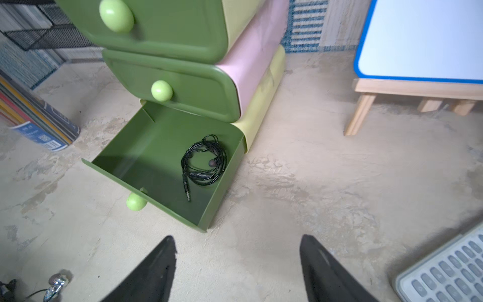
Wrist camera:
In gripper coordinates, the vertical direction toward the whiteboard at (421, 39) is up.
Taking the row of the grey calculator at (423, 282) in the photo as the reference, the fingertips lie above it.
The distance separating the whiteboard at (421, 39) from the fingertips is 0.27 m.
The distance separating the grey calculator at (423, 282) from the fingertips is 0.20 m.
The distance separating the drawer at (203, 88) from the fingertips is 0.15 m.
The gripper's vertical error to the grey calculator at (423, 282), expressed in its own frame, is 0.09 m down.
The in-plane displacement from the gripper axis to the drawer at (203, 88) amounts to 0.04 m left and 0.06 m up.
